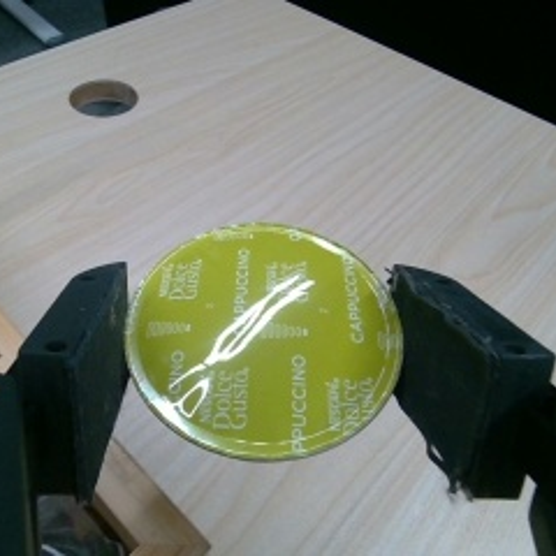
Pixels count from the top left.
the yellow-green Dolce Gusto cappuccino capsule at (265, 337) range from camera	8.2 centimeters
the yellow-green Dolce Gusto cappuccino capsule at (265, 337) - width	4.5 centimeters
